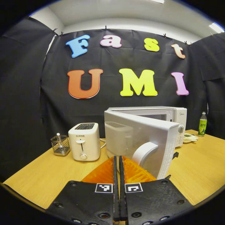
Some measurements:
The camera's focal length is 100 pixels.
Query: Between the spot at pixel (143,88) and the microwave seen at (167,117), which is further from where the shot was taken? Reply in plain English.
Result: Ranking the microwave seen at (167,117) and the spot at pixel (143,88) by depth, the farther comes out as the spot at pixel (143,88).
Query: In terms of distance to the camera, which is greater: the spot at pixel (202,113) or the spot at pixel (121,122)? Reply in plain English.
Result: Seen from the camera, of the spot at pixel (202,113) and the spot at pixel (121,122) the further one is the spot at pixel (202,113).
Query: is the spot at pixel (101,147) closer than 200 millimetres to the camera
Result: No
Query: In three-dimensional space, how far apart are the microwave seen at (167,117) and the spot at pixel (76,157)? I need it in mm. Reply in plain English.
Result: Measured point to point, the microwave seen at (167,117) and the spot at pixel (76,157) are 441 millimetres apart.
Query: Which one is more in the foreground, the spot at pixel (121,46) or the spot at pixel (76,157)? Reply in plain English.
Result: Of the spot at pixel (121,46) and the spot at pixel (76,157), the lower depth value goes to the spot at pixel (76,157).
Query: Depth reading at the spot at pixel (88,91)? I need it in mm. Reply in plain English.
Result: From the viewpoint of this photo, the spot at pixel (88,91) is 745 millimetres away.
Query: How far is it from the spot at pixel (101,147) over to the spot at pixel (88,91)? I need it in mm. Reply in plain English.
Result: The real-world distance between the spot at pixel (101,147) and the spot at pixel (88,91) is approximately 475 millimetres.
Query: The spot at pixel (202,113) from the spot at pixel (121,122), distance? I need it in mm. Reply in plain English.
Result: The vector from the spot at pixel (202,113) to the spot at pixel (121,122) has a length of 624 millimetres.
